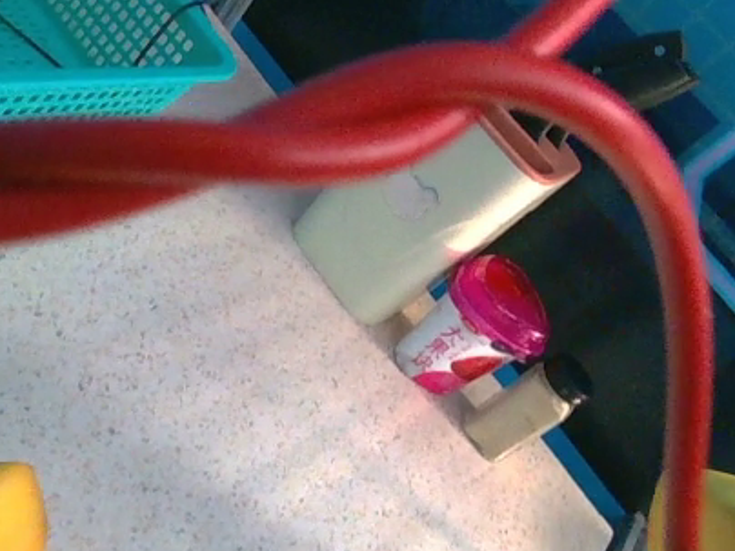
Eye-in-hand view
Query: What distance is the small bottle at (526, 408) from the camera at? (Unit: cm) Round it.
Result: about 58 cm
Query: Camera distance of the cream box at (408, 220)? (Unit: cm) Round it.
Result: about 56 cm
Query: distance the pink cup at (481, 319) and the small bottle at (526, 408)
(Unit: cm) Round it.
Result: about 9 cm
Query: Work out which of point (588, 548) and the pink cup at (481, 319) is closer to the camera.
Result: the pink cup at (481, 319)
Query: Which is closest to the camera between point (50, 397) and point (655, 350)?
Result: point (50, 397)
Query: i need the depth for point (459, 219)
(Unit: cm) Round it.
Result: about 54 cm
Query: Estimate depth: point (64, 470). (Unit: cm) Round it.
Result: about 37 cm
